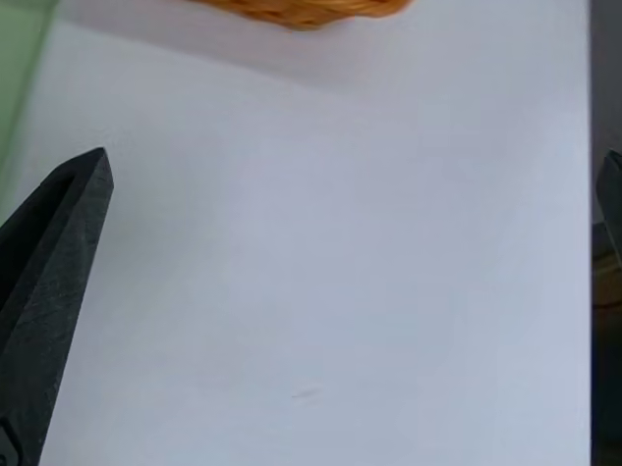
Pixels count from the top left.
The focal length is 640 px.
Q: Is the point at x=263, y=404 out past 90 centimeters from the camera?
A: No.
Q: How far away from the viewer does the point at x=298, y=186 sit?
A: 42.0 centimeters.
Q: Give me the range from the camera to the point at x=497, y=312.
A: 43.9 centimeters.
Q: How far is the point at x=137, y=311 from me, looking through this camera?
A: 37.2 centimeters.
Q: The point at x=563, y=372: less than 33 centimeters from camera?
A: No.
